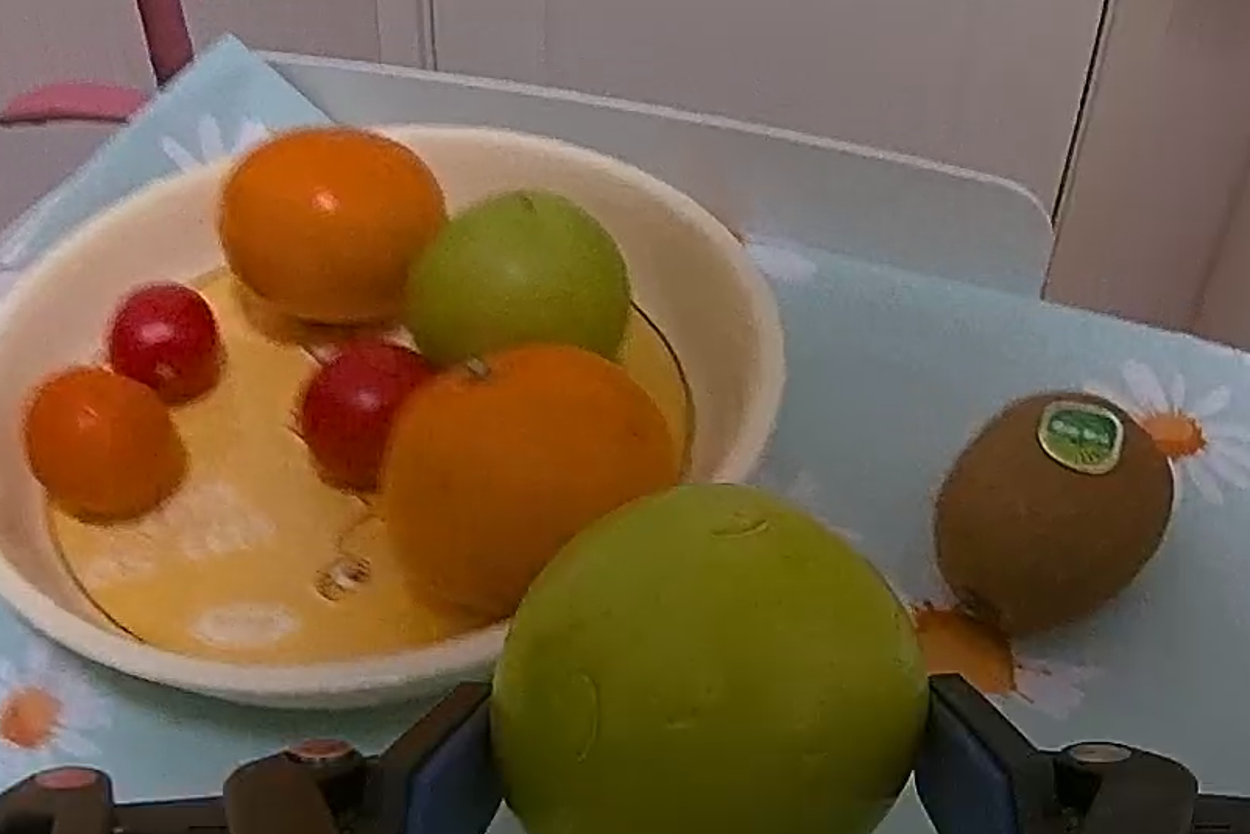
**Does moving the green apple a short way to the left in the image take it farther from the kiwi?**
yes

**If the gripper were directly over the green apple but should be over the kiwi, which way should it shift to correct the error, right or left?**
right

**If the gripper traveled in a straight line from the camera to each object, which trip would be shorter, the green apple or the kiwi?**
the green apple

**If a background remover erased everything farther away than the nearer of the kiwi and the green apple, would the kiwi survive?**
no

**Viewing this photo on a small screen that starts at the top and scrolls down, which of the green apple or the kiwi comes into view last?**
the green apple

